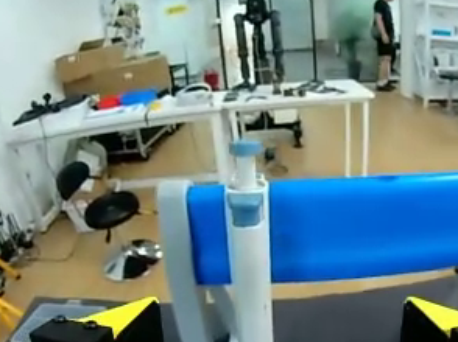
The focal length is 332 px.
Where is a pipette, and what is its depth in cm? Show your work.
Location: (249, 291)
Endpoints: (230, 278), (270, 278)
Apparent size = 270 - 230 = 40 px
Physical size ≈ 2.3 cm
Depth = focal length × physical size / apparent size = 332 × 2.3 / 40 = 19.1 cm
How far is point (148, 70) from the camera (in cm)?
291.3
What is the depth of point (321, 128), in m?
3.46
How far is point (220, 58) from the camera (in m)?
5.39
